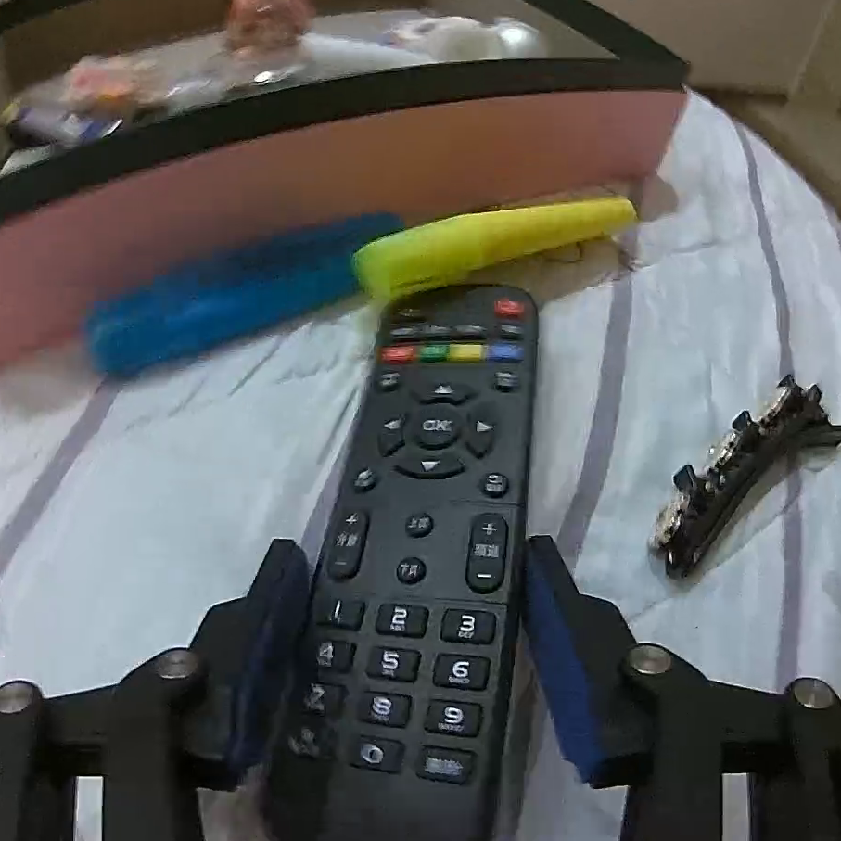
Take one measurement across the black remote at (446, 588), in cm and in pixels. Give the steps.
True size ≈ 4.3 cm
Endpoints: (315, 573), (521, 598)
Apparent size = √((521 − 315)² + (598 − 573)²) = 208 px
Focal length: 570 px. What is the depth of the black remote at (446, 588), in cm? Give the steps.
Depth = focal length × true size / apparent size = 570 × 4.3 / 208 = 11.8 cm
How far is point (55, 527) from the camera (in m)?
0.118
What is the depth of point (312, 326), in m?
0.160
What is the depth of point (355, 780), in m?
0.088
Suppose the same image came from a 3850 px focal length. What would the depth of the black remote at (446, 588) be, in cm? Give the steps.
Depth = focal length × true size / apparent size = 3850 × 4.3 / 208 = 79.6 cm
